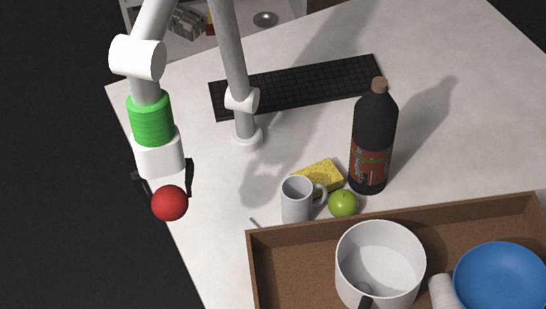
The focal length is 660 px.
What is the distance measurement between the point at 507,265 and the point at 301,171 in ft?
1.530

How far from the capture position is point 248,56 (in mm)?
1749

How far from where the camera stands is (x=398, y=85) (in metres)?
1.664

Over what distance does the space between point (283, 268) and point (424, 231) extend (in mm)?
308

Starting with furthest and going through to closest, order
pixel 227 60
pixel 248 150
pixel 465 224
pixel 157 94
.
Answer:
pixel 248 150
pixel 465 224
pixel 227 60
pixel 157 94

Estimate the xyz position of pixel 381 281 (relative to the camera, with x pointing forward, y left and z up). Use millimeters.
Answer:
(1322, -216, -253)

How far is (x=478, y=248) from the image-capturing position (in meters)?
1.281

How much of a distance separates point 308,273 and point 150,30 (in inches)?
24.98

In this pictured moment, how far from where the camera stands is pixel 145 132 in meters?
0.990

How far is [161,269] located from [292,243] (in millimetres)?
928

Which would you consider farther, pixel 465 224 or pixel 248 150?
pixel 248 150

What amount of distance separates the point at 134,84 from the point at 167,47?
4.962 ft

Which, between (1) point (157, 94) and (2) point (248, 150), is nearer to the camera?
(1) point (157, 94)

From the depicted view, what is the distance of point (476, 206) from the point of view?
1.365 meters

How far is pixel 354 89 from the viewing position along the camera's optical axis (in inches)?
64.63

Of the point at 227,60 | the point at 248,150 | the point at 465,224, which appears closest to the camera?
the point at 227,60

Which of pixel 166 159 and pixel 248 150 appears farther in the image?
pixel 248 150

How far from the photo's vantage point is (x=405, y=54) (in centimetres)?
173.1

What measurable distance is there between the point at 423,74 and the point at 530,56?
288 millimetres

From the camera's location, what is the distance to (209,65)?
173.1 cm

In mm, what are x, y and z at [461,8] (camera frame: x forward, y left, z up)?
(1839, -522, 406)

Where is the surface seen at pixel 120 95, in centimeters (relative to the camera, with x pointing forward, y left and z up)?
(167.5, 38.5, 14.9)

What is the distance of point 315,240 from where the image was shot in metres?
1.381
